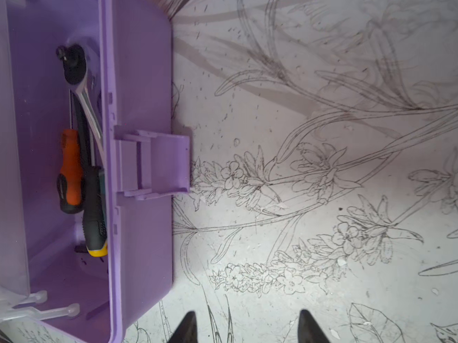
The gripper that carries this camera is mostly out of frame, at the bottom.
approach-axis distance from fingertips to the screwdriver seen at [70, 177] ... 15.8 centimeters.
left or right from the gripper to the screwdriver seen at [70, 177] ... Left.
